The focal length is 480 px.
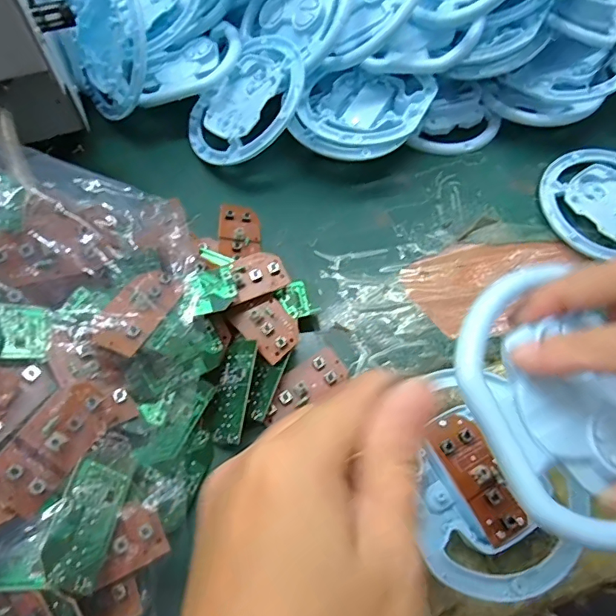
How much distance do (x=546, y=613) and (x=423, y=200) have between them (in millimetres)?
269

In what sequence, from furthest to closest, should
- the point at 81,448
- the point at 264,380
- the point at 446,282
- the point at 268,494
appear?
1. the point at 446,282
2. the point at 264,380
3. the point at 81,448
4. the point at 268,494

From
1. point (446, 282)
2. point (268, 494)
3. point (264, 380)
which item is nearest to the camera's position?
point (268, 494)

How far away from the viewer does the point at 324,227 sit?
35.4 centimetres

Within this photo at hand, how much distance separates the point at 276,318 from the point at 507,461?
0.163 metres

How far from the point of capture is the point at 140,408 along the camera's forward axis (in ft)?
0.830

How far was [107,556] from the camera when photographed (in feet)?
0.724

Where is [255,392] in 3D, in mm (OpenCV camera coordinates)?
(-31, 50, 285)

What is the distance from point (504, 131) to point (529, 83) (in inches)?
1.51

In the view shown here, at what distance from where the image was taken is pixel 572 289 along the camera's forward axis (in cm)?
17.8

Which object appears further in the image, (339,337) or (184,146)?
(184,146)

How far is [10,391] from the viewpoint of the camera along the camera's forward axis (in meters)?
0.222

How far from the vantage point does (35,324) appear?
0.249 metres

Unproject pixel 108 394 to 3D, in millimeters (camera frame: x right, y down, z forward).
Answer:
(-101, 44, 242)

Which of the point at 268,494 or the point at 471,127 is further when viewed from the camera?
the point at 471,127

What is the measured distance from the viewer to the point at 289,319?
29.4cm

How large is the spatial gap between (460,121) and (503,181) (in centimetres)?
6.3

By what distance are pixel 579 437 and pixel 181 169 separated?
325 mm

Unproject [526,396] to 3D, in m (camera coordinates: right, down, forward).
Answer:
(0.080, 0.032, 0.175)

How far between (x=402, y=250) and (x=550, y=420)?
195mm

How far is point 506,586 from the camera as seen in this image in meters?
0.212

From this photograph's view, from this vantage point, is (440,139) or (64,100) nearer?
(64,100)

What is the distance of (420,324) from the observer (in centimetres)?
32.1
